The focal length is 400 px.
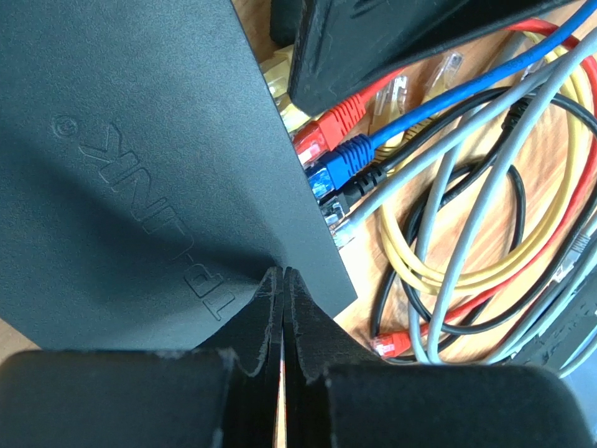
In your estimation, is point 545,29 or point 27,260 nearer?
point 27,260

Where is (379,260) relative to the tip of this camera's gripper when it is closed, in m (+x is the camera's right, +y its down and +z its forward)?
(0.050, 0.000, 0.073)

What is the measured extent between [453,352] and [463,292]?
81 mm

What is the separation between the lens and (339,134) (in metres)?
0.154

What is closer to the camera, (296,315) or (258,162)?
(296,315)

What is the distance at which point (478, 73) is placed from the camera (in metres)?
0.205

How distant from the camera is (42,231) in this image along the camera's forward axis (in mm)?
104

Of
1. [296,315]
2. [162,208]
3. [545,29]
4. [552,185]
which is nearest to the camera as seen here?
[296,315]

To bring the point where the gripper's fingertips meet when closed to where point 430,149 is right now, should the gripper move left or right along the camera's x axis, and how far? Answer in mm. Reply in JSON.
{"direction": "right", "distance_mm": 65}

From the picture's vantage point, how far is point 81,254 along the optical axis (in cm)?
11.2

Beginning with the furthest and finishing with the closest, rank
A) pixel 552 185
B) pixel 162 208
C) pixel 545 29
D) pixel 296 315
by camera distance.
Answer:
pixel 552 185
pixel 545 29
pixel 162 208
pixel 296 315

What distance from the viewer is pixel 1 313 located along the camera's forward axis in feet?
0.352

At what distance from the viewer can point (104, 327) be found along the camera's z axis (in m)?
0.124

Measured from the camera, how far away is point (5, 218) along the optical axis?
99mm

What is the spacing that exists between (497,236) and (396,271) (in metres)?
0.104

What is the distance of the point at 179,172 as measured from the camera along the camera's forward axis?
0.118 meters

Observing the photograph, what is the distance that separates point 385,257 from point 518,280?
0.163 m

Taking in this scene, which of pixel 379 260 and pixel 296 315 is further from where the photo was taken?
pixel 379 260

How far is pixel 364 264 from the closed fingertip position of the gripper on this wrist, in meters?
0.079

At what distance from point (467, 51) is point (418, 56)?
106 millimetres

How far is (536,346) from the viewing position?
0.395 meters

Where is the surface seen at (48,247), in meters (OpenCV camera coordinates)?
(-0.068, 0.007, 0.107)

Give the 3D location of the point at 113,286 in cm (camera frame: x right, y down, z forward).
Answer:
(-5.6, 1.9, 12.1)

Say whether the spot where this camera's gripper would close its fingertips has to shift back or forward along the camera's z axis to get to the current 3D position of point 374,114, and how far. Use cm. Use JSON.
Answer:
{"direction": "forward", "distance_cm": 2.9}

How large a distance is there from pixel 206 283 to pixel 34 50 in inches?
3.23

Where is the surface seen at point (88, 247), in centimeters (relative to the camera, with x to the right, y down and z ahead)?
(-6.0, 0.7, 11.2)

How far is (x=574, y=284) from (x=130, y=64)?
16.76 inches
